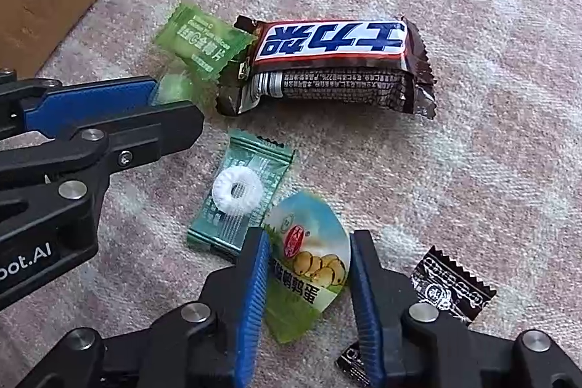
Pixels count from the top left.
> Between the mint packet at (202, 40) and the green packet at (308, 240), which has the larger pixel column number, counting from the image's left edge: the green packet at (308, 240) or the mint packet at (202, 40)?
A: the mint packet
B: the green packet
B
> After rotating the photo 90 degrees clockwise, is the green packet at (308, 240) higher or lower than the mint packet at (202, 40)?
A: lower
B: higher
A
